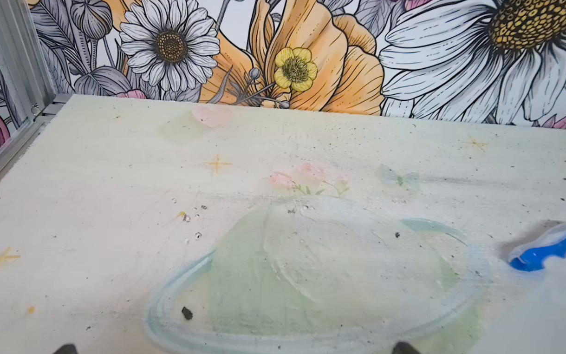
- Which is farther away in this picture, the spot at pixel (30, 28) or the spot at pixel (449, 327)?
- the spot at pixel (30, 28)
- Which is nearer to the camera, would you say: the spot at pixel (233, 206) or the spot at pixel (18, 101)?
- the spot at pixel (233, 206)
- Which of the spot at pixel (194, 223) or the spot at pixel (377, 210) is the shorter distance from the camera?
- the spot at pixel (194, 223)
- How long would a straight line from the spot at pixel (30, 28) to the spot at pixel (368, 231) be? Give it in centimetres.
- roughly 44.9 cm
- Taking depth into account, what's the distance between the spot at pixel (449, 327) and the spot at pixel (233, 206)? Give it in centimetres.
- roughly 17.6 cm
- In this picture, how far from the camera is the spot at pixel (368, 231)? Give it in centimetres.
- roughly 27.9 cm
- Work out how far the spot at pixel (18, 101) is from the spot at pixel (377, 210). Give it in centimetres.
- roughly 43.5 cm
